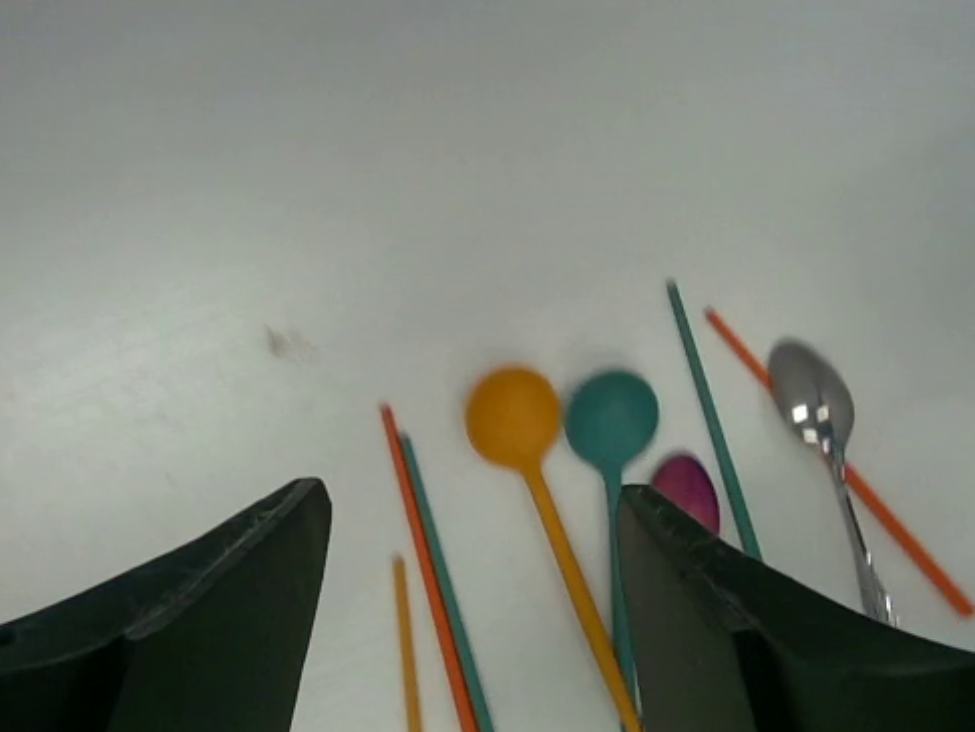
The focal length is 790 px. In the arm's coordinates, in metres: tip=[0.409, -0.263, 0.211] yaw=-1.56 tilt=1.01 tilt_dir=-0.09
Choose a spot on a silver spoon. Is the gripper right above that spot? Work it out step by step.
Silver spoon: at (815, 401)
Going straight down, the gripper lands at: (413, 499)
Gap right in the image: about 0.175 m
Gap up in the image: about 0.045 m
Image right, in the arm's axes = (cos(yaw), sin(yaw)) = (cos(-1.56), sin(-1.56)) = (0.011, -1.000)
Image up, in the arm's axes = (-sin(yaw), cos(yaw)) = (1.000, 0.011)
Move = gap right * image right + gap up * image up = 0.175 * (0.011, -1.000) + 0.045 * (1.000, 0.011) = (0.047, -0.175) m
Target = tip + move = (0.409, -0.263) + (0.047, -0.175) = (0.456, -0.438) m
Distance to move = sqrt(0.047^2 + (-0.175)^2) = 0.181 m
Lined up (within 0.02 m)? 0.181 >= 0.02, so no
